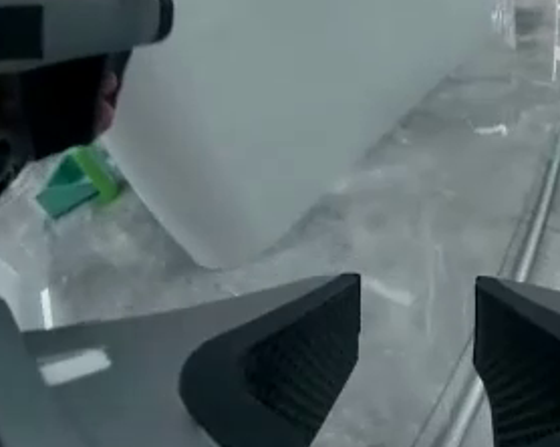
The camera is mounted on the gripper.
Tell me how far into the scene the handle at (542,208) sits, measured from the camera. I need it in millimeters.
~280 mm.
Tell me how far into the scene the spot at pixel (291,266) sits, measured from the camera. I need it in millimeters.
~436 mm.
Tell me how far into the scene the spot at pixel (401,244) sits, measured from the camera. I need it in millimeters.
~368 mm.
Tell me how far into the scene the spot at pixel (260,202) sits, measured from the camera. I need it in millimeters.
~455 mm.
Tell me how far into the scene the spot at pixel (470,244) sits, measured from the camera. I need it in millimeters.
~314 mm.
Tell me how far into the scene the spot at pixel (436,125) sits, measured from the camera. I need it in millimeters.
~498 mm.
